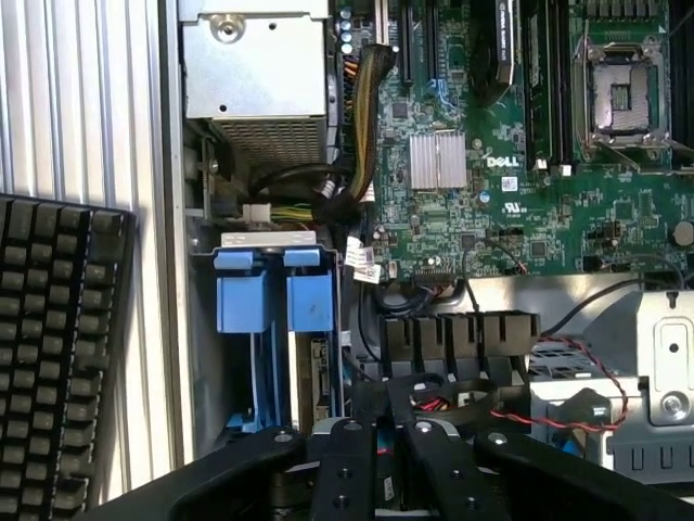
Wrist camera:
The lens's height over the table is 0.360 m.
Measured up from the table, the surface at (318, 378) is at 0.152 m.
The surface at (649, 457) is 0.095 m above the table.
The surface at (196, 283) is 0.162 m above the table.
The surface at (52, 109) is 0.000 m above the table.
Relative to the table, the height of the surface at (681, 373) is 0.093 m.
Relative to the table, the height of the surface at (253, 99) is 0.166 m.
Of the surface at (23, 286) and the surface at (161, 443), the surface at (23, 286) is higher.
